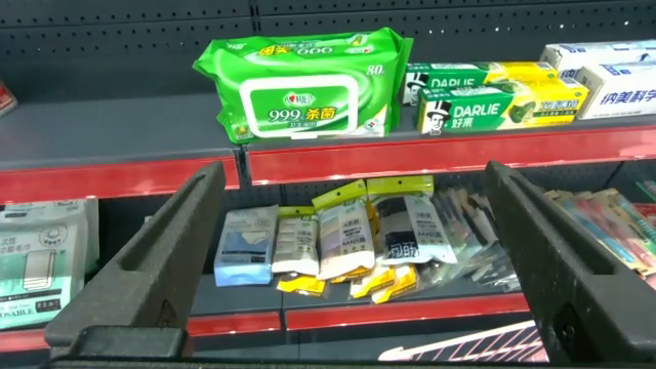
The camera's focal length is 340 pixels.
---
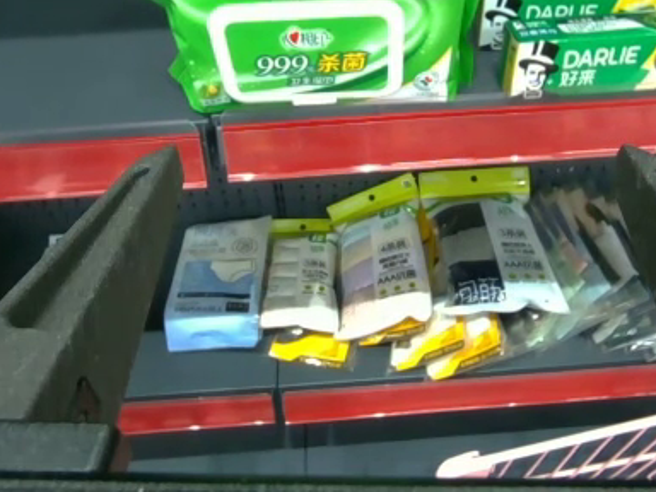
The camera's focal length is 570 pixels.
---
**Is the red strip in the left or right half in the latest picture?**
right

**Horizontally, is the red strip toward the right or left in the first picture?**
left

